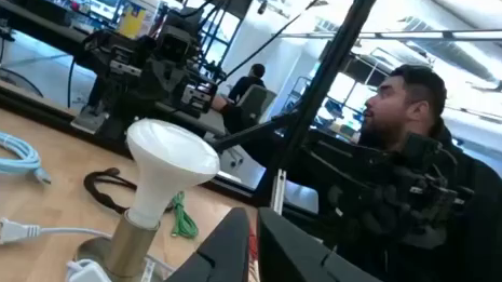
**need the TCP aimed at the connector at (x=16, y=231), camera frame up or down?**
Go down to aim at the connector at (x=16, y=231).

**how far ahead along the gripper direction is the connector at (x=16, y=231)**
Something like 8.2 inches.

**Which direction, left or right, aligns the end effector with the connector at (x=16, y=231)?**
I'm going with left.

